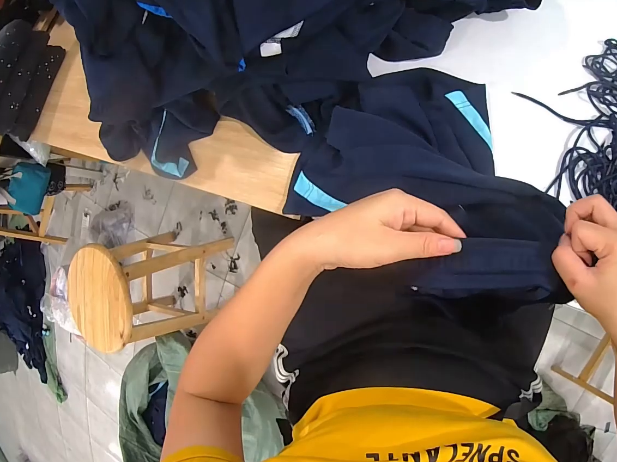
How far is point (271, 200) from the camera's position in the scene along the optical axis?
18.79 inches

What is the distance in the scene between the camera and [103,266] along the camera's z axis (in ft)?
2.483

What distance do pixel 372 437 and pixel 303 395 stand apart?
19.0 centimetres

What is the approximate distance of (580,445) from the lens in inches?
31.68

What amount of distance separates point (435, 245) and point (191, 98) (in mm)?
427

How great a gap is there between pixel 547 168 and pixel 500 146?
0.079m

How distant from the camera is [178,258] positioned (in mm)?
956

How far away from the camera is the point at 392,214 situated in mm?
251

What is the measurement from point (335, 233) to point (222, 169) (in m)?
0.311

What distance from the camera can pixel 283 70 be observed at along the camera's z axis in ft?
1.227

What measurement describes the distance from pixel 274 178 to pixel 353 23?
23.8 cm

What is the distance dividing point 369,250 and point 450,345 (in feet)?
0.655

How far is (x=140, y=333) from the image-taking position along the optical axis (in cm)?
83.2

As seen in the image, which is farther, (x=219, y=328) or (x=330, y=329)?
(x=330, y=329)

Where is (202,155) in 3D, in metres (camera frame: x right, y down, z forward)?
(-0.173, -0.120, 0.514)

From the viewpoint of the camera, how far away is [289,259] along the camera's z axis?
26.8 cm

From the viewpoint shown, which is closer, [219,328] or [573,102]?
[219,328]

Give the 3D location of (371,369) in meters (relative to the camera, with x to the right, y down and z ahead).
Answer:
(0.068, 0.158, 0.355)

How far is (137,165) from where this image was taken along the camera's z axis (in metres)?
0.549

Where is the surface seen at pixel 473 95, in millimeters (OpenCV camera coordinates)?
(211, -190, 388)
